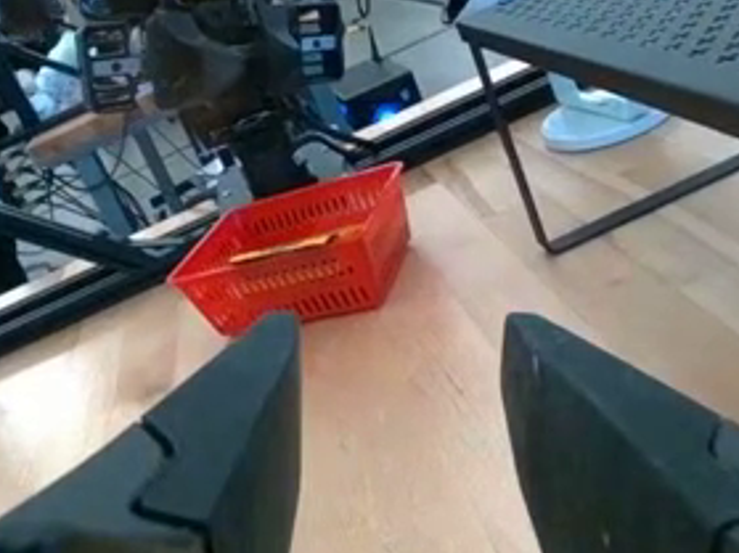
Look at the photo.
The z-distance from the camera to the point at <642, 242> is 49.9 centimetres.
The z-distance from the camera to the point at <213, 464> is 6.7 centimetres.
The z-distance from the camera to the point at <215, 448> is 6.9 centimetres.
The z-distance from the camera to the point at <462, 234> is 60.2 centimetres.
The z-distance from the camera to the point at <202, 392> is 8.0 centimetres.
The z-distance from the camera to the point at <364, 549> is 37.0 centimetres.
